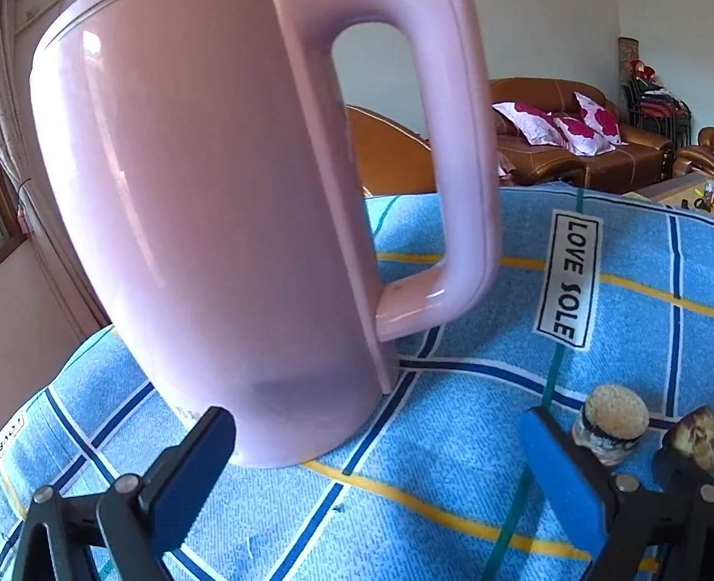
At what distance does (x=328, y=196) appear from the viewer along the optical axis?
119 mm

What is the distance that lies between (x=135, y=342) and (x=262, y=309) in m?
0.060

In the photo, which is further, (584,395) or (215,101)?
(584,395)

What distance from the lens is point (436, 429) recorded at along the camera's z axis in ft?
0.509

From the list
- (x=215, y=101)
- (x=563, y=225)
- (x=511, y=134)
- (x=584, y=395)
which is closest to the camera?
(x=215, y=101)

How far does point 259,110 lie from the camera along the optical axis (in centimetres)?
9.1

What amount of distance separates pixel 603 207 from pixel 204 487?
0.276 m

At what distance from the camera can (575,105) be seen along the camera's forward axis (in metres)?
2.062

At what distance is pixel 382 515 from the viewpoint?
0.120 metres

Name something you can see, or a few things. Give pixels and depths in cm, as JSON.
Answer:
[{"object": "pink kettle", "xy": [229, 207], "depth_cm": 9.9}]

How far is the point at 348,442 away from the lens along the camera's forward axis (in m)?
0.163

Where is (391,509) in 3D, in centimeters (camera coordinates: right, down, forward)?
(1.3, 9.1, 12.2)

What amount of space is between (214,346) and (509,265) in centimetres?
17.7

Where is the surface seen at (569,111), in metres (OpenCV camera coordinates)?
(1.612, -1.431, 2.043)

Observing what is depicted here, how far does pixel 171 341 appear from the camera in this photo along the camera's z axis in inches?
4.51

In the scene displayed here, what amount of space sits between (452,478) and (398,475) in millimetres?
24

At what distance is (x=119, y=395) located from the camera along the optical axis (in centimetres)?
19.3

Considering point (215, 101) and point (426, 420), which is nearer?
point (215, 101)
